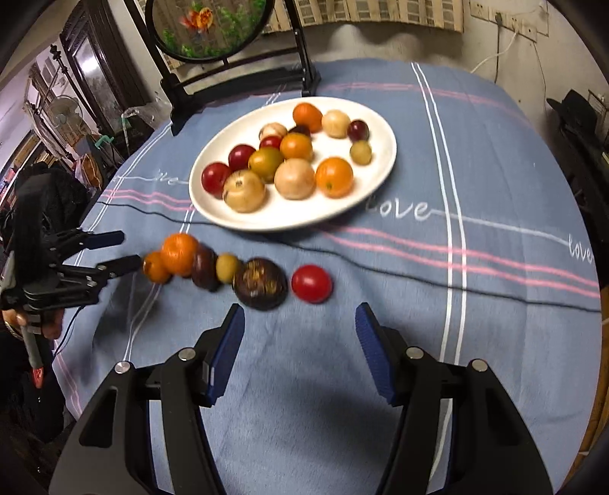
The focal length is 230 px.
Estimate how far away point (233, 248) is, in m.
0.234
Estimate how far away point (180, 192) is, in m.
0.313
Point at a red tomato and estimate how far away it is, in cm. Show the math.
Pixel: (311, 284)
Edge pixels: (292, 274), (331, 293)
Span in pixels = sqrt((331 - 292)^2 + (293 - 274)^2) = 43 px
True span: about 3.3 cm
Distance from the camera = focal length * true span / span in pixels = 230 * 3.3 / 43 = 17.7 cm
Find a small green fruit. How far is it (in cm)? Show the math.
Pixel: (227, 266)
Edge pixels: (220, 281), (231, 253)
Span in pixels = sqrt((231 - 220)^2 + (281 - 253)^2) = 30 px
True span: about 2.7 cm
Distance from the camera = focal length * true span / span in pixels = 230 * 2.7 / 30 = 20.7 cm
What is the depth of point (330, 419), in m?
0.134
